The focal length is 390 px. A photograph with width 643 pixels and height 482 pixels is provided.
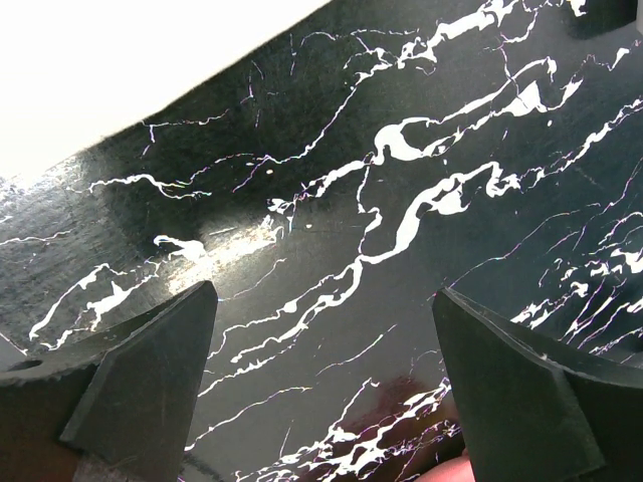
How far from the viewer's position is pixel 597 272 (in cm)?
27.9

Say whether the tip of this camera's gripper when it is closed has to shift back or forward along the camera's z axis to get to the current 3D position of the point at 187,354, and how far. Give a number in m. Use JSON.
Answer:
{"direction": "back", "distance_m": 0.029}

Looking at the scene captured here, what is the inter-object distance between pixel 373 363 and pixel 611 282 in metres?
0.199

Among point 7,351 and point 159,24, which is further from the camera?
point 7,351

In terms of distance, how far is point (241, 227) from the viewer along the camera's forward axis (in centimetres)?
16.9

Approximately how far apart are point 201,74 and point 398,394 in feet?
0.710

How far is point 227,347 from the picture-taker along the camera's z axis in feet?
0.632

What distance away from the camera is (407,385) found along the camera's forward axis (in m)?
0.254

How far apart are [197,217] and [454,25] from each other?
13.5 cm

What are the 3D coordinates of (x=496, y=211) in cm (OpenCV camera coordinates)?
(9.6, -1.9, 21.9)

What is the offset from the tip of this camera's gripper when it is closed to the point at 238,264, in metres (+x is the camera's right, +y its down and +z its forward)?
(-0.037, -0.011, 0.027)

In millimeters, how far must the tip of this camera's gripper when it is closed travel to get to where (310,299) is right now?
50

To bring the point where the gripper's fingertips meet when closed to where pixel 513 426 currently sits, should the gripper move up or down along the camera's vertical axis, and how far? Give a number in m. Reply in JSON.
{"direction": "down", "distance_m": 0.020}

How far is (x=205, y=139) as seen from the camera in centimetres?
15.0

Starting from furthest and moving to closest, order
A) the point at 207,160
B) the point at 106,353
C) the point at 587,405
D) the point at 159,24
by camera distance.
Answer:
1. the point at 207,160
2. the point at 159,24
3. the point at 106,353
4. the point at 587,405

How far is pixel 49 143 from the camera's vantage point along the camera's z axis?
129mm

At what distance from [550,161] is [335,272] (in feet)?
0.448

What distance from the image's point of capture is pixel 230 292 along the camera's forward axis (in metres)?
0.181

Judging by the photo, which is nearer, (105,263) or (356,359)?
(105,263)

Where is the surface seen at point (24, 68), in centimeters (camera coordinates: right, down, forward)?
(-9.0, -5.3, 11.7)

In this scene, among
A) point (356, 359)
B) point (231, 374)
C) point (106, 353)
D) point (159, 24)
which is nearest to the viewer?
point (106, 353)

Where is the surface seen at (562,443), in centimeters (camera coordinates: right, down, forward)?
(4.1, 3.5, 6.8)

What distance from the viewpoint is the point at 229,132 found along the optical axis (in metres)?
0.152

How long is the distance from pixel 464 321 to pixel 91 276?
0.140 meters

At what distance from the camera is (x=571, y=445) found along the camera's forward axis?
65mm

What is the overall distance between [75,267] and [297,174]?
0.313ft

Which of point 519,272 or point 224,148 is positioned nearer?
point 224,148
